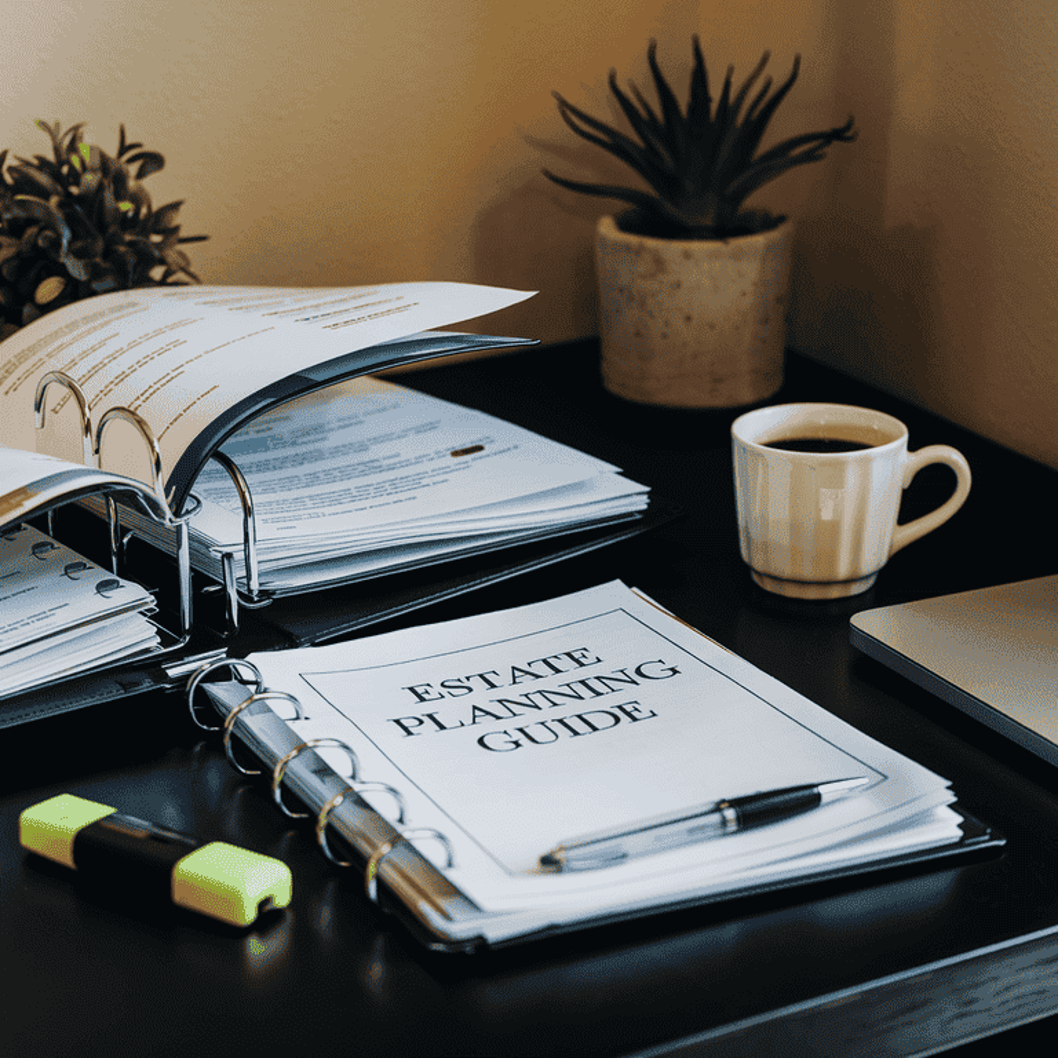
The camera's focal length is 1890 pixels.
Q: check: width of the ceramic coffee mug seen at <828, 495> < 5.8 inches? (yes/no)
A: Yes
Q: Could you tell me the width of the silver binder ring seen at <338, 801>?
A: 1.2 inches
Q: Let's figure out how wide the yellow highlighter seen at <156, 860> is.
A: 0.9 inches
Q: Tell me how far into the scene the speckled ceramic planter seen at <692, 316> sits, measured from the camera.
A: 42.4 inches
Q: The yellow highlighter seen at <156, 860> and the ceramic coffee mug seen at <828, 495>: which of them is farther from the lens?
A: The ceramic coffee mug
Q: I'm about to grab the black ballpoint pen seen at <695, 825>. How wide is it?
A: 0.4 inches
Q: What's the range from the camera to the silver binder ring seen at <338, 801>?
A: 25.0 inches
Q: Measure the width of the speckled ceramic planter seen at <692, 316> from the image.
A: 4.2 inches
